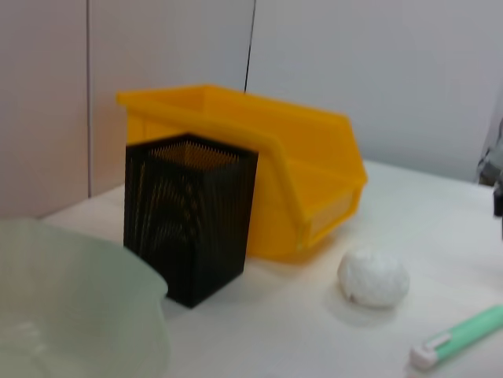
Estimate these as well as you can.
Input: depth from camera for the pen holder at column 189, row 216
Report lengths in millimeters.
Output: 328 mm
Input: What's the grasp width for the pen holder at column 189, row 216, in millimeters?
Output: 97 mm
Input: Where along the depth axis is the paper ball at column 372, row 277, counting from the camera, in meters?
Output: 0.362 m
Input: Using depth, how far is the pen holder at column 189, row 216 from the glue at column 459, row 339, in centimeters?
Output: 20.5 cm
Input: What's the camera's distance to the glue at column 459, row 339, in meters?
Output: 0.334 m
